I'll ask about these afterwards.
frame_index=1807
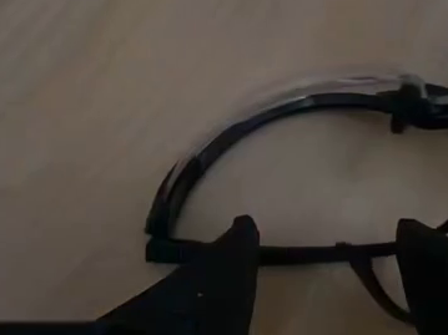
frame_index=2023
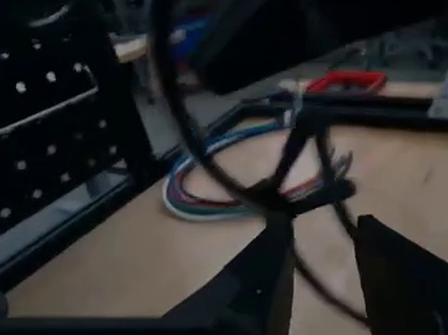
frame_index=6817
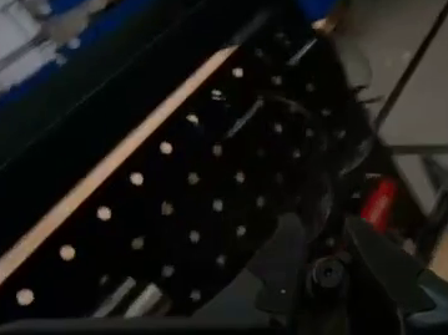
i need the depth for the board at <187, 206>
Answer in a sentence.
Seen from the camera, the board at <187, 206> lies at a depth of 0.320 metres.
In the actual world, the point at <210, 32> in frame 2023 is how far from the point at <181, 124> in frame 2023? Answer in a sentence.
A string stretched from the point at <210, 32> in frame 2023 to the point at <181, 124> in frame 2023 would measure 0.030 metres.
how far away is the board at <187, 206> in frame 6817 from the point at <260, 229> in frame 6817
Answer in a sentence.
From the point at <260, 229> in frame 6817 to the board at <187, 206> in frame 6817 it is 0.074 metres.
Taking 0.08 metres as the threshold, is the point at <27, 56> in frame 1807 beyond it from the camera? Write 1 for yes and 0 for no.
1
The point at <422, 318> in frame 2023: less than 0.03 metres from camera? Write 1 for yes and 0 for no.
0
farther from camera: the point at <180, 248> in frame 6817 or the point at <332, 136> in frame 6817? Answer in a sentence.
Between the point at <332, 136> in frame 6817 and the point at <180, 248> in frame 6817, the one that lies farther from the camera is the point at <332, 136> in frame 6817.
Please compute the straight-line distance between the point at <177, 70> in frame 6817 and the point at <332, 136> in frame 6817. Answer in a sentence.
The distance of the point at <177, 70> in frame 6817 from the point at <332, 136> in frame 6817 is about 0.239 metres.
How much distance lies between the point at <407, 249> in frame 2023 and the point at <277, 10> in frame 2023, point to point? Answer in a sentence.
The real-world distance between the point at <407, 249> in frame 2023 and the point at <277, 10> in frame 2023 is approximately 0.075 metres.
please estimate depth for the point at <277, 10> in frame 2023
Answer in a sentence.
The camera is separated from the point at <277, 10> in frame 2023 by 0.114 metres.
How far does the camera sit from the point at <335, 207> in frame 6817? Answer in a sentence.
The camera depth at the point at <335, 207> in frame 6817 is 0.408 metres.
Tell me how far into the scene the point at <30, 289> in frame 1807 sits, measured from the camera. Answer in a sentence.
From where the picture was taken, the point at <30, 289> in frame 1807 is about 0.123 metres away.
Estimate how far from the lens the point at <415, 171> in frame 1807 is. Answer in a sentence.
The camera depth at the point at <415, 171> in frame 1807 is 0.125 metres.
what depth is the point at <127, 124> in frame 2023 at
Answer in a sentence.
The point at <127, 124> in frame 2023 is at a depth of 0.496 metres.
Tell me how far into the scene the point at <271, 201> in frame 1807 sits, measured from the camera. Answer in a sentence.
The camera depth at the point at <271, 201> in frame 1807 is 0.125 metres.
